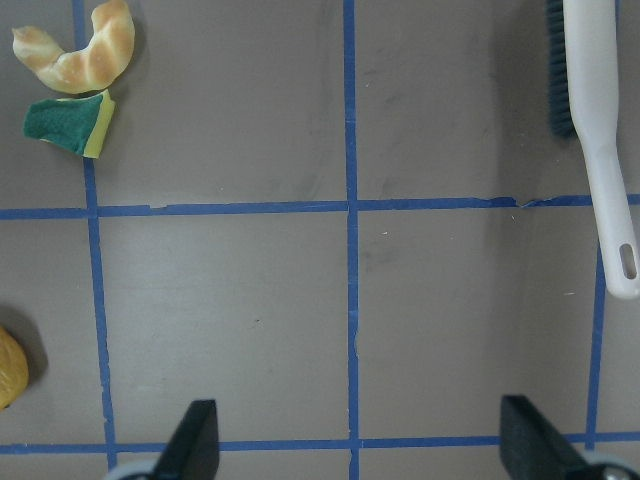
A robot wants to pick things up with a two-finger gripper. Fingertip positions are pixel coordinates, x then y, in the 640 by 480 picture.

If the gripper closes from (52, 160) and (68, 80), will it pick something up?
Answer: No

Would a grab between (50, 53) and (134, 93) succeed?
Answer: No

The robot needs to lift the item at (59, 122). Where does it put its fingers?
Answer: [[25, 107], [118, 131]]

